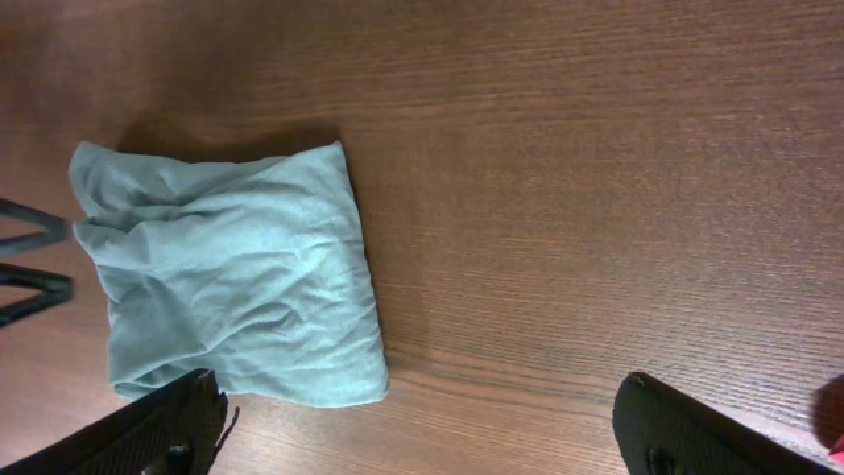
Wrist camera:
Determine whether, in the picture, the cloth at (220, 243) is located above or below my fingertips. The cloth at (220, 243) appears above the fingertips in the picture.
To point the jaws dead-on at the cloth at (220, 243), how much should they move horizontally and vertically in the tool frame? You'd move 126 millimetres to the left and 46 millimetres down.
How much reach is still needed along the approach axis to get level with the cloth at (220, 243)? Approximately 172 millimetres.
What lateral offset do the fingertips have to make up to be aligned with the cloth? My estimate is 126 millimetres to the left.
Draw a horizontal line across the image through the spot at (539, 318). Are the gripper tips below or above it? In the image, the gripper tips are below the spot at (539, 318).
